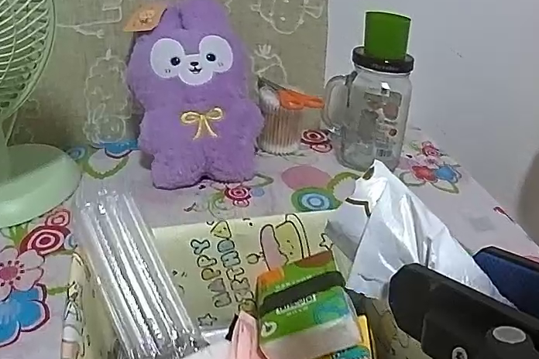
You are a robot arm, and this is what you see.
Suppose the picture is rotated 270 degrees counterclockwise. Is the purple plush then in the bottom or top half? top
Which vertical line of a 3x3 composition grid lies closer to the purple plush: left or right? left
